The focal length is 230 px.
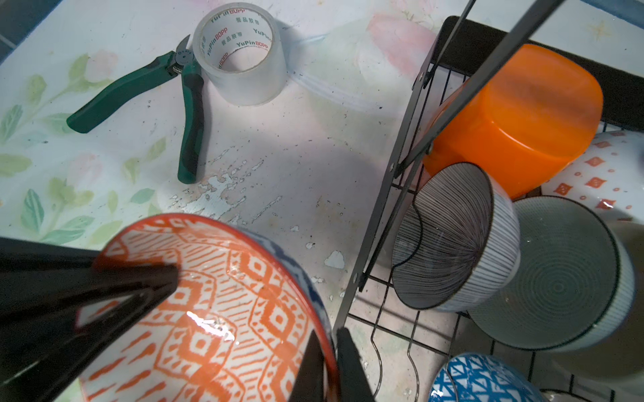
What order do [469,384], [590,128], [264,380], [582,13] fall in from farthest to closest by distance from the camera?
[582,13]
[469,384]
[590,128]
[264,380]

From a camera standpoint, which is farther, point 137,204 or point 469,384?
point 137,204

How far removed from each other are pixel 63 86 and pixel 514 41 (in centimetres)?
45.0

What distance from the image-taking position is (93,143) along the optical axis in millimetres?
267

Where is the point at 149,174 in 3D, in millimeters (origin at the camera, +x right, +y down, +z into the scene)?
(-205, -39, 260)

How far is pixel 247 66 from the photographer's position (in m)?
0.290

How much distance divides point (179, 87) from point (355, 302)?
31.9 cm

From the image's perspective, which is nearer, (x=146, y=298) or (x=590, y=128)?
(x=146, y=298)

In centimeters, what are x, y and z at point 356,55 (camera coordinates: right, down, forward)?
(3.7, -18.8, 29.4)

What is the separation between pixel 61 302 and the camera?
0.076 meters

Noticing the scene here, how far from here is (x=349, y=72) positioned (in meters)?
0.289

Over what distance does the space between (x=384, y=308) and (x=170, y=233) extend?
0.205m

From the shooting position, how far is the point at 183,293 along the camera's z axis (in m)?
0.125

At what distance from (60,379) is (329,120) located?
0.883 ft

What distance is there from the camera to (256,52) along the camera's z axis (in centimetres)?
29.3

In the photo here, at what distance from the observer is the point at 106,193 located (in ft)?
0.839

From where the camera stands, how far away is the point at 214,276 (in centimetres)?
12.5

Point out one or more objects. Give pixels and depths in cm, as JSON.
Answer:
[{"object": "striped bowl", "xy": [449, 237], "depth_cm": 20.8}, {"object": "tape roll", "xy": [240, 52], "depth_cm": 29.3}, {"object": "orange plastic bowl", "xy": [516, 115], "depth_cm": 16.2}, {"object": "pale green bowl", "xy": [558, 285], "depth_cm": 15.5}, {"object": "blue-triangle bowl", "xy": [481, 379], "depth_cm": 19.1}, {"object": "table", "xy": [278, 156], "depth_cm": 26.5}]
